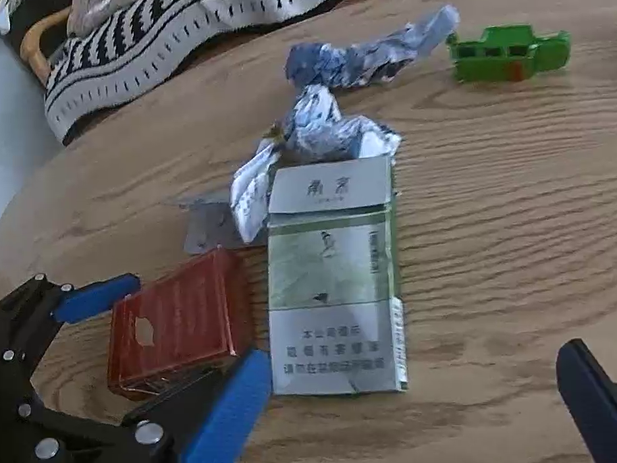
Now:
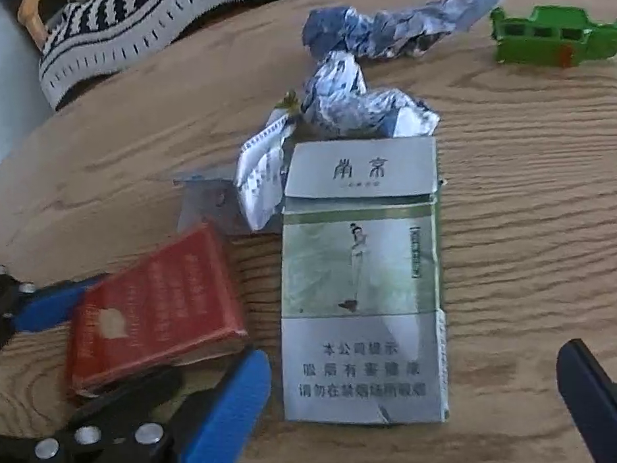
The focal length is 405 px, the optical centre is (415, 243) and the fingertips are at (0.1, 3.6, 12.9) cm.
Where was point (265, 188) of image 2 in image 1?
[254, 207]
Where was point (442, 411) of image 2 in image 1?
[397, 381]
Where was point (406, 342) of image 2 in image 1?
[367, 326]
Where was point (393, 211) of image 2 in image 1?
[355, 219]
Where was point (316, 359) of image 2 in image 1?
[297, 343]
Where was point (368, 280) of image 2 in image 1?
[336, 277]
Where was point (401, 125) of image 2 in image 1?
[365, 147]
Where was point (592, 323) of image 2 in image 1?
[532, 305]
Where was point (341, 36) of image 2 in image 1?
[317, 70]
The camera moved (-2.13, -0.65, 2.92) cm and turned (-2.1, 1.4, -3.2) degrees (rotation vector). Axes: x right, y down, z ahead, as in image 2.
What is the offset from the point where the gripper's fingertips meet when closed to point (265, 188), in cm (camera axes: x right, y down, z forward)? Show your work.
In image 1: (254, 207)
Lens distortion: too large to triangulate
Depth by eye ≈ 14.8 cm
Right of the camera ≈ -5.8 cm
Down from the camera ≈ -2.1 cm
From the fingertips = (right, down, depth) - fingertips = (-5.8, -2.1, 14.8) - (0.1, 3.6, 12.9) = (-5.9, -5.7, 1.9) cm
Between the fingers? no
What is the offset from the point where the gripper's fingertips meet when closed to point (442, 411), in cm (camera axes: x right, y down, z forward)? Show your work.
In image 1: (397, 381)
Lens distortion: small
Corrected for the turn = (397, 381) rotated by (2.1, -1.4, 3.2) degrees = (380, 363)
Parallax in x = 380 - 442 = -62 px
Pixels from centre = 380 - 415 = -35 px
Depth = (focal length × move right - pixels from centre × move ahead) / parallax = (405 × (-2.13) - (-35) × 2.92) / (-62) = (-862.65 - (-102.2)) / (-62) = -760.45 / (-62) = 12.3 cm
Right of the camera ≈ 0.9 cm
Down from the camera ≈ 5.5 cm
From the fingertips = (right, down, depth) - fingertips = (0.9, 5.5, 12.3) - (0.1, 3.6, 12.9) = (0.8, 1.9, -0.6) cm
Between the fingers? maybe
